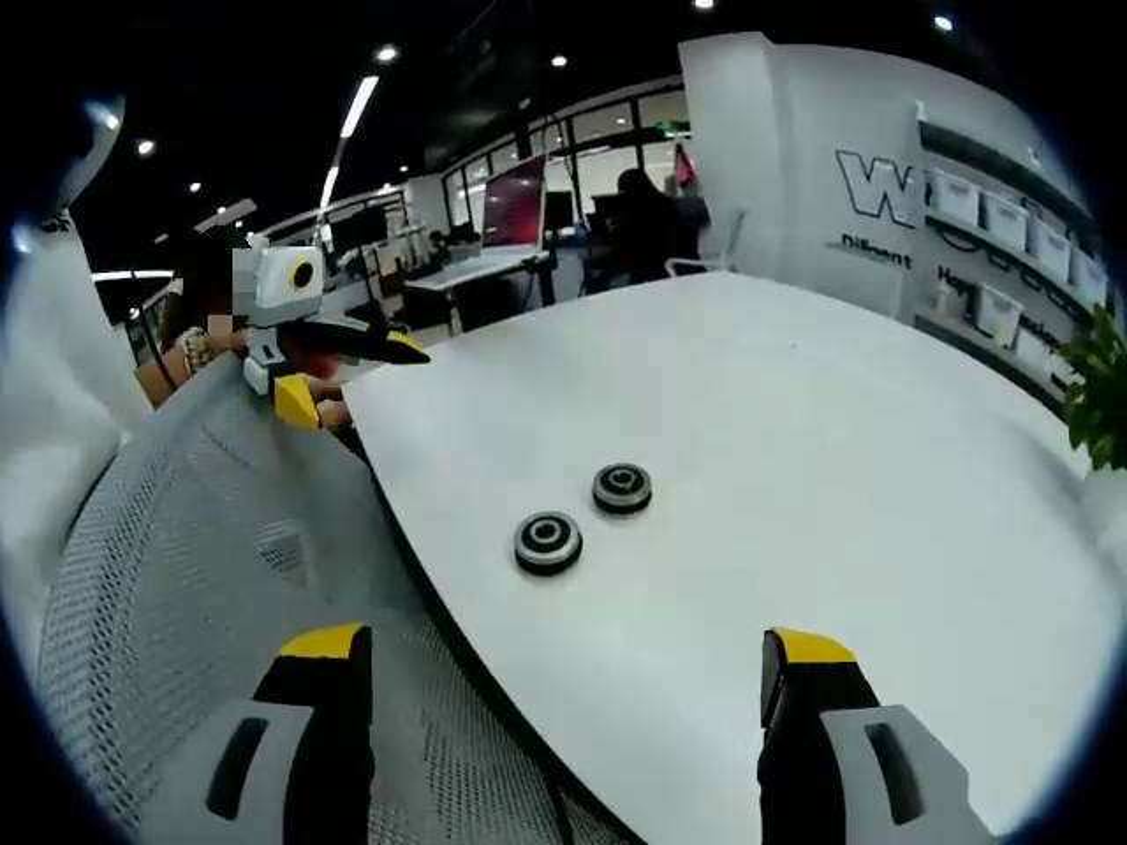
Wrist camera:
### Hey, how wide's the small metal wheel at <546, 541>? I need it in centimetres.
4.1 centimetres wide.

